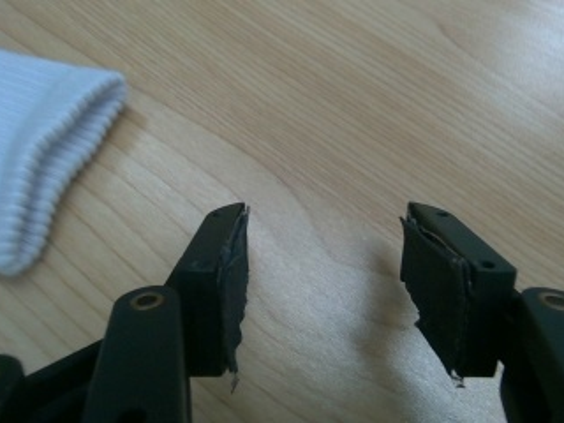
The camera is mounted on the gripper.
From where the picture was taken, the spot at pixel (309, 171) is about 129 mm away.
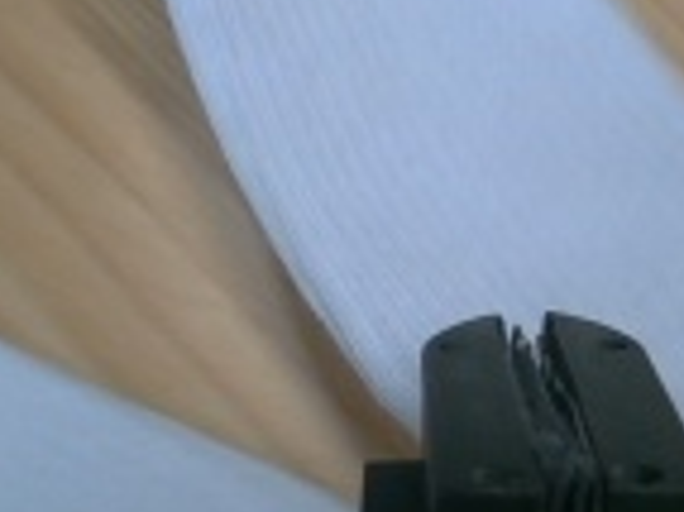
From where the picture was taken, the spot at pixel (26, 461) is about 151 mm away.
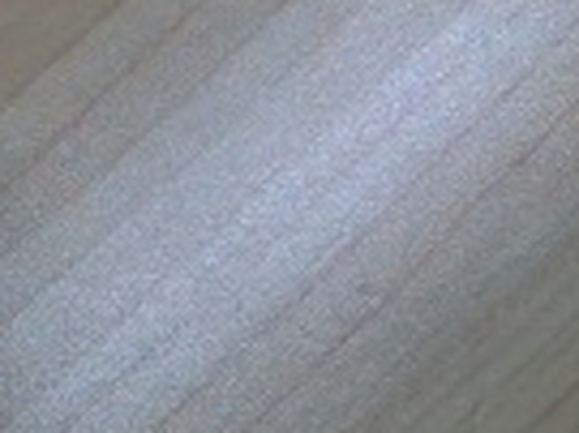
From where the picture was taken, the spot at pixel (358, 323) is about 105 mm away.
